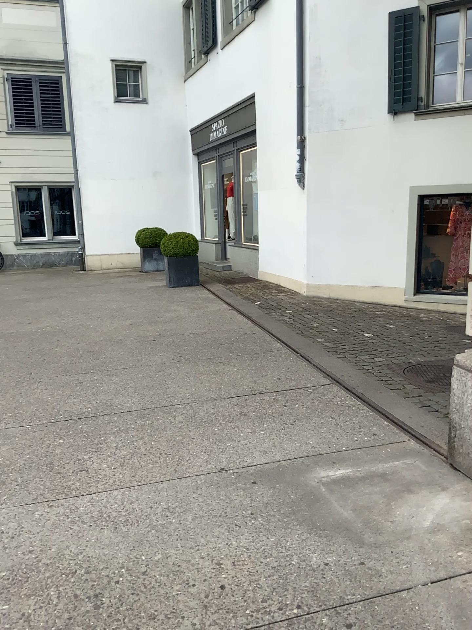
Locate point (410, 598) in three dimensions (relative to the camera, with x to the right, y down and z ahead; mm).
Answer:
(643, 1060, 1915)

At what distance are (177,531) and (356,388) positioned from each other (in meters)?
2.08

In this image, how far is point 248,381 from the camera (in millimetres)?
4398

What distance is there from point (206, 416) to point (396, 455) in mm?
1340

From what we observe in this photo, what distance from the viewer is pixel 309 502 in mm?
2574

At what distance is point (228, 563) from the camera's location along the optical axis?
2.15 metres

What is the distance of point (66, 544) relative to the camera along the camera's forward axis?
2.34 metres

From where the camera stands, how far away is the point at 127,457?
3.14m

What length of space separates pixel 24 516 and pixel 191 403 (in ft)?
5.21

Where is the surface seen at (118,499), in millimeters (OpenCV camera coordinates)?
(-600, 981, 2684)

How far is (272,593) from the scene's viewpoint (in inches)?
77.9

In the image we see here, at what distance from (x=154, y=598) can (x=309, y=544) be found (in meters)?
0.68

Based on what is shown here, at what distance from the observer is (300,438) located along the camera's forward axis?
3.29 metres

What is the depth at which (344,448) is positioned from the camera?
312cm

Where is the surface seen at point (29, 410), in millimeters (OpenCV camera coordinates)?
(-1557, 779, 3965)

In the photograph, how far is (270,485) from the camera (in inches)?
109
